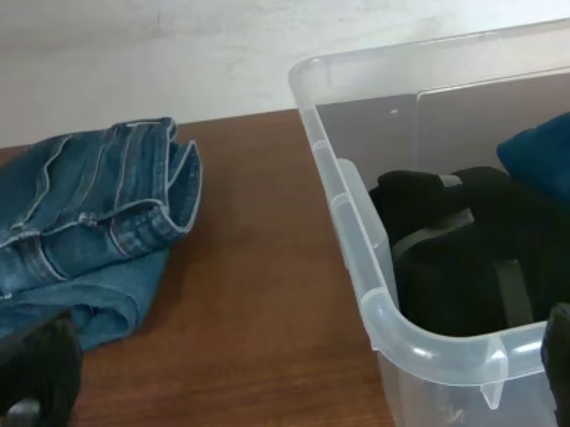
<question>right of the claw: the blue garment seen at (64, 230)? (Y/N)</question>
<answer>N</answer>
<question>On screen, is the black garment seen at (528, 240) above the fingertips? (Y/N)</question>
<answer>Y.</answer>
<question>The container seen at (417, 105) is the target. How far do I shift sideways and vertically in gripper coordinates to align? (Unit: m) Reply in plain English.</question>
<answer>The alignment correction needed for the container seen at (417, 105) in the gripper frame is 0.082 metres to the right and 0.055 metres down.</answer>
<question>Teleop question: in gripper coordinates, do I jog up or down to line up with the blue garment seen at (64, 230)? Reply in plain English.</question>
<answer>In the tool frame, pointing straight at the blue garment seen at (64, 230) requires the gripper to move down.</answer>
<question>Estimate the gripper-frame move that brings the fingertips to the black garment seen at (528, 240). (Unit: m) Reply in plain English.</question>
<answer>In the gripper frame, the offset from the fingertips to the black garment seen at (528, 240) is 0.120 metres to the right, 0.085 metres down and 0.151 metres forward.</answer>
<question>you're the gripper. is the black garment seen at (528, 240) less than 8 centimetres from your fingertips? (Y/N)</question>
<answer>N</answer>
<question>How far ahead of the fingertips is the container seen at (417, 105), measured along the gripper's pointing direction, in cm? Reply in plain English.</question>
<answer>Moving straight along its axis, the tool tip reaches the level of the container seen at (417, 105) after 29.5 centimetres.</answer>
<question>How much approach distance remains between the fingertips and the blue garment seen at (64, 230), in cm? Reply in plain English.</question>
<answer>The along-axis distance from the fingertips to the blue garment seen at (64, 230) works out to 19.7 centimetres.</answer>
